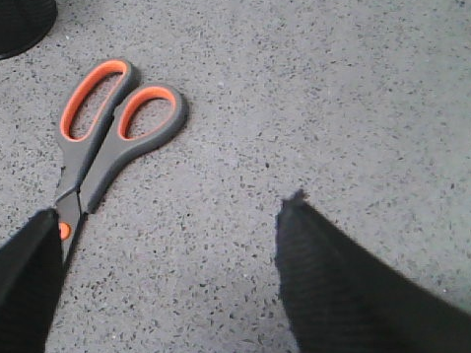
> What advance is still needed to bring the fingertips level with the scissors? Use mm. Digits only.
162
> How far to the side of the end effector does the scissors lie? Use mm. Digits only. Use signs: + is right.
-45
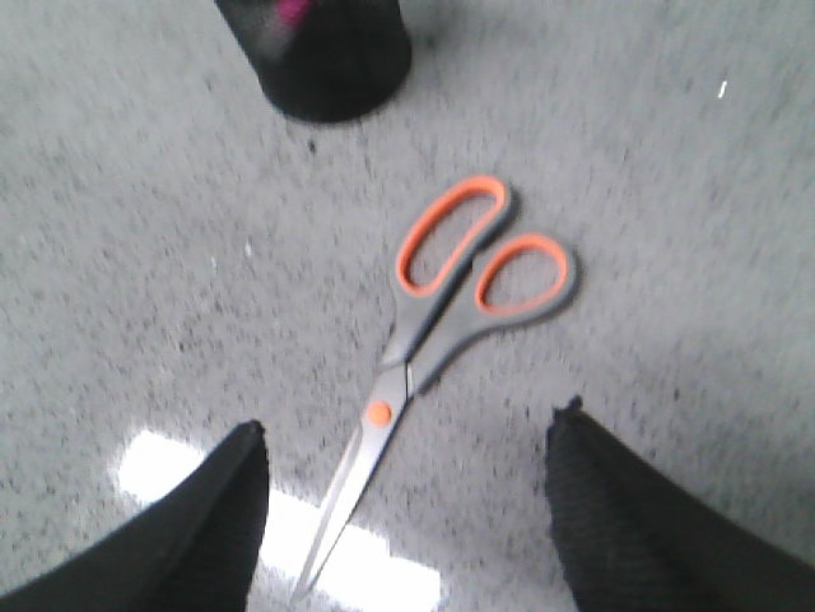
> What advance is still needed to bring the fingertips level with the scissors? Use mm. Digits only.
152
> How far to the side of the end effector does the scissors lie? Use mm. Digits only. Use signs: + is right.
15
